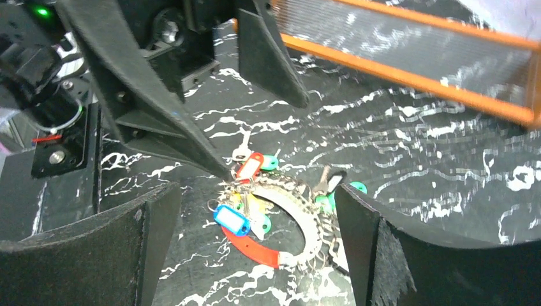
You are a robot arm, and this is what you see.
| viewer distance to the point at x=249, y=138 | 39 centimeters |
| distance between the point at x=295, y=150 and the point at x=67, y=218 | 30 centimeters |
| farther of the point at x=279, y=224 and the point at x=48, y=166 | the point at x=48, y=166 |
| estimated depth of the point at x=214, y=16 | 20 centimeters |
